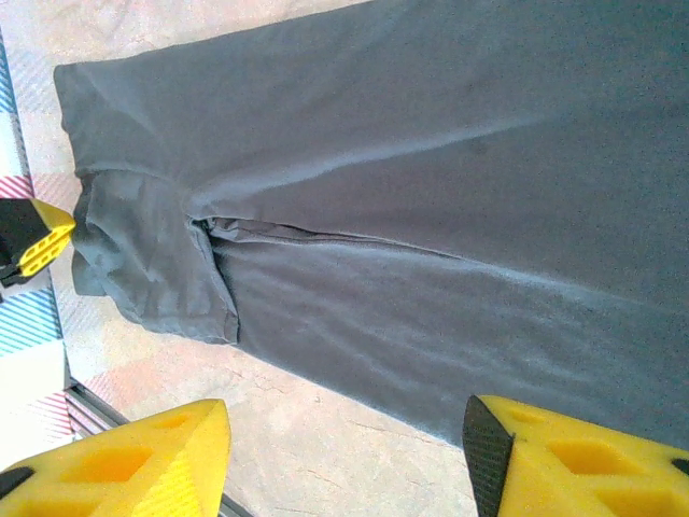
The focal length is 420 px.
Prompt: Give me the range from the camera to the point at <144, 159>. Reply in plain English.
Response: Approximately 38.1cm.

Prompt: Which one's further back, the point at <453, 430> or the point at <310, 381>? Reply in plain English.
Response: The point at <310, 381> lies farther out.

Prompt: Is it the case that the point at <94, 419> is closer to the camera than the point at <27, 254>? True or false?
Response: False.

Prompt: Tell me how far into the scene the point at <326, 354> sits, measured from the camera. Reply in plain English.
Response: Estimated at 28.9cm.

